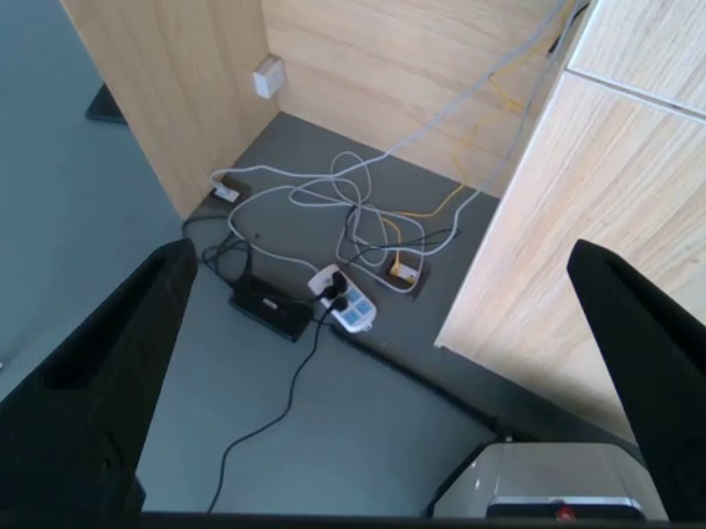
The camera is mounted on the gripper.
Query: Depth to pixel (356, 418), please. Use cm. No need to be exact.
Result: 102 cm
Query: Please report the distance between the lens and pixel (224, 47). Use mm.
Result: 1094 mm
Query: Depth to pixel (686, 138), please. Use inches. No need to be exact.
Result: 18 in
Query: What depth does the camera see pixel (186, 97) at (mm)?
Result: 1060 mm
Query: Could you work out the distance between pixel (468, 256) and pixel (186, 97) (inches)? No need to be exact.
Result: 29 in
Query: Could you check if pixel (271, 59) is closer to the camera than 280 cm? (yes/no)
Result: yes
